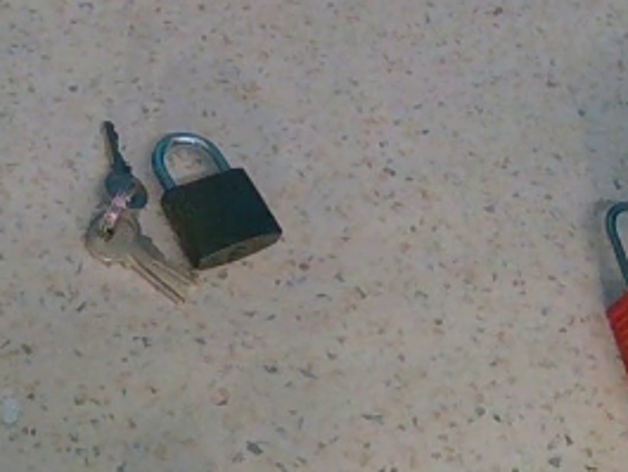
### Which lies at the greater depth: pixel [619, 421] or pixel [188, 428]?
pixel [619, 421]

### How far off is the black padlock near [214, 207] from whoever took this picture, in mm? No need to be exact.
about 306 mm

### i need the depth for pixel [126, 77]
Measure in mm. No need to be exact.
about 339 mm

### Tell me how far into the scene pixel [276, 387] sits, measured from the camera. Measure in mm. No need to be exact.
about 292 mm

